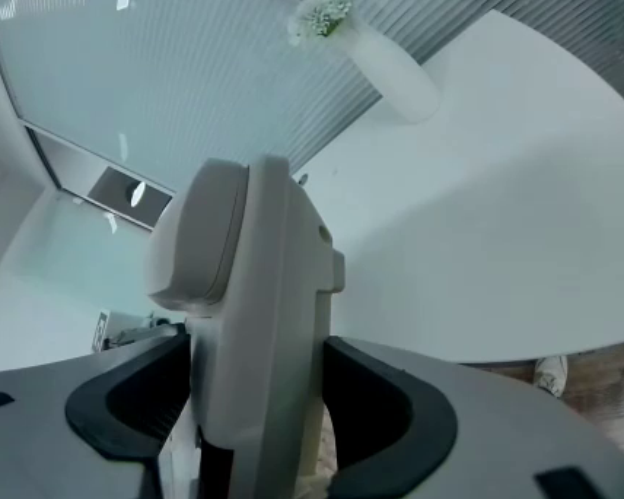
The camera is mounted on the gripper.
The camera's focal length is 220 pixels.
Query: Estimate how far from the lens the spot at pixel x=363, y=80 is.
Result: around 46.1 centimetres
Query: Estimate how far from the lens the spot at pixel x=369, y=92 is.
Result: around 48.7 centimetres
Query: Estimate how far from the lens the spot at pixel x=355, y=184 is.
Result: around 45.7 centimetres
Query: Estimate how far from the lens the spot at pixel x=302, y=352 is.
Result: around 8.8 centimetres
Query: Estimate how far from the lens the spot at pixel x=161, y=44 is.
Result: around 33.7 centimetres
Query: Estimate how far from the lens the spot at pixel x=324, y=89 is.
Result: around 48.9 centimetres
